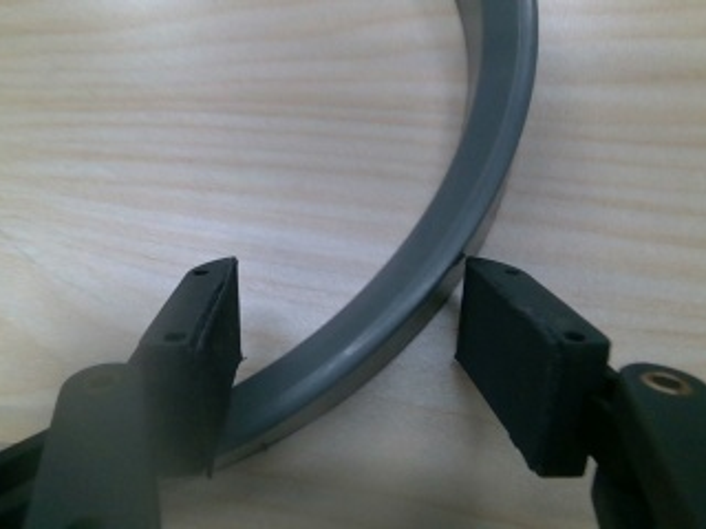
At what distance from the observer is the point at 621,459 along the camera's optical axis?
0.217 feet

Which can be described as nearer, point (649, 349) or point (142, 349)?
point (142, 349)

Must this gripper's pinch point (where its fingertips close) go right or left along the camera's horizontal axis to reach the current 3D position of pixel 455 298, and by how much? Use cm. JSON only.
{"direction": "right", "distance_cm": 2.4}

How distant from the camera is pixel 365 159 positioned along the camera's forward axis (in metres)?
0.13

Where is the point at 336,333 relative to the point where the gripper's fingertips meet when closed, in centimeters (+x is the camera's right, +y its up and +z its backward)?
(-0.1, -0.5, 2.3)

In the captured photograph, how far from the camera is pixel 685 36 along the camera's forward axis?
144 millimetres

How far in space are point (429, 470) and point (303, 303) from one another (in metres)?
0.05

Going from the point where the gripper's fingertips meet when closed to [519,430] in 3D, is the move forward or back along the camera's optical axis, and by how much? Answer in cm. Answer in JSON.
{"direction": "back", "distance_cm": 3.5}

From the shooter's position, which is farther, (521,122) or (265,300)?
(265,300)

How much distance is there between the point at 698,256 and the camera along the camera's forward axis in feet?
0.41

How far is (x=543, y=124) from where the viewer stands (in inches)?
5.35

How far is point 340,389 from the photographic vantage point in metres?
0.09

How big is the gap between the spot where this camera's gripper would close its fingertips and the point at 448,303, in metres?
0.02

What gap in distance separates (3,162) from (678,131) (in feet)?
0.63

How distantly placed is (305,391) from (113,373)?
0.110 feet

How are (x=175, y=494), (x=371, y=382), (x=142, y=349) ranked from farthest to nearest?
(x=371, y=382)
(x=175, y=494)
(x=142, y=349)

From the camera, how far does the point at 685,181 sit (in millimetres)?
130

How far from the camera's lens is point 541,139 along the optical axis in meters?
0.13

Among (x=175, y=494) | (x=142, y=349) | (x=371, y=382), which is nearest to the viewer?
(x=142, y=349)

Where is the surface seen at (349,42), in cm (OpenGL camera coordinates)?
(-0.1, 6.8, -14.6)

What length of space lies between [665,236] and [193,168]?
124 mm

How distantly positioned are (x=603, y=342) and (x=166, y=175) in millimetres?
114

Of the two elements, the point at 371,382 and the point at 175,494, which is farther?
the point at 371,382

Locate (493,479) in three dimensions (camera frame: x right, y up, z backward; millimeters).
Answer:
(31, -48, -109)

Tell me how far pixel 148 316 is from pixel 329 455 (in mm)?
57

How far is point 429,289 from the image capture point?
92mm

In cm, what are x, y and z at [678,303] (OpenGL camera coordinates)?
(7.6, -0.9, -12.0)
